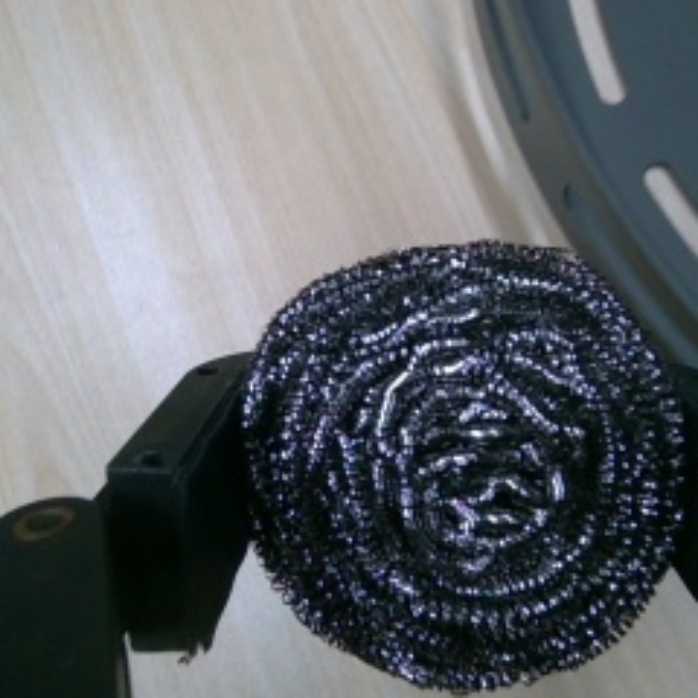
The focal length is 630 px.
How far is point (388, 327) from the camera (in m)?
0.066
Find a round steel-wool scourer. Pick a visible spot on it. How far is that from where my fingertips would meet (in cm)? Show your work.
Where the fingertips would meet: pixel (432, 385), depth: about 11.2 cm
Round steel-wool scourer: pixel (463, 423), depth: about 6.3 cm
Ahead = object depth - fingertip depth = 6.3 - 11.2 = -4.9 cm
Right of the fingertips: about -0.1 cm
Down from the fingertips: about 0.1 cm
Distance = sqrt(ahead^2 + right^2 + down^2) = sqrt((-4.9)^2 + (-0.1)^2 + 0.1^2) = 4.9 cm
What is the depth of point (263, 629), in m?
0.177
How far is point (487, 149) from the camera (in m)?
0.182
